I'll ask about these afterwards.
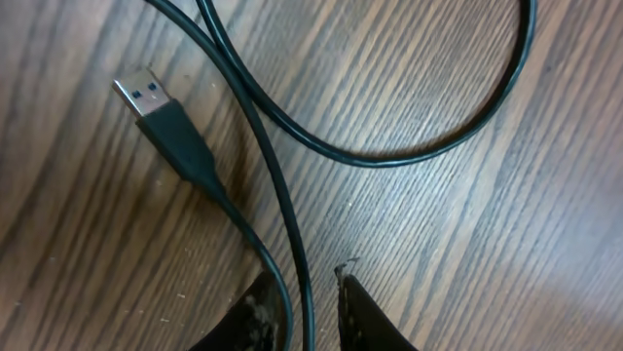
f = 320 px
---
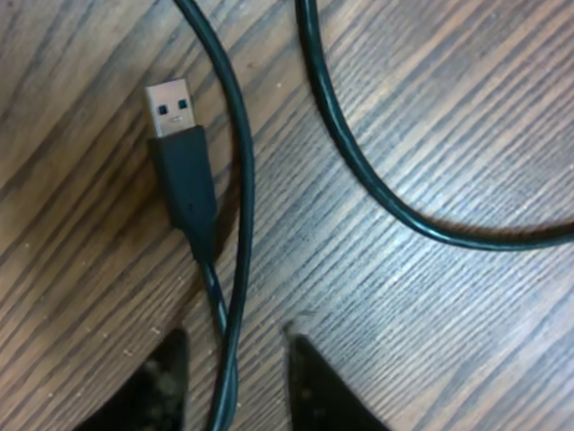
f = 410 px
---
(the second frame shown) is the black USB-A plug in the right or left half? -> left
